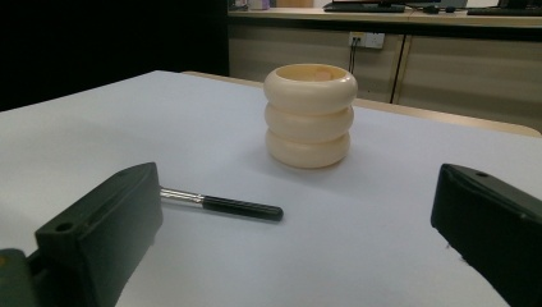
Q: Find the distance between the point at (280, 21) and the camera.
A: 1255 millimeters
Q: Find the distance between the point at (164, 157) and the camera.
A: 342 millimeters
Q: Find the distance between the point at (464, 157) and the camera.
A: 332 millimeters
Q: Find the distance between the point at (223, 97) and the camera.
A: 532 millimeters
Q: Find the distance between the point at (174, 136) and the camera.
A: 392 millimeters
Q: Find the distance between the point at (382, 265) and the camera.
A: 204 millimeters
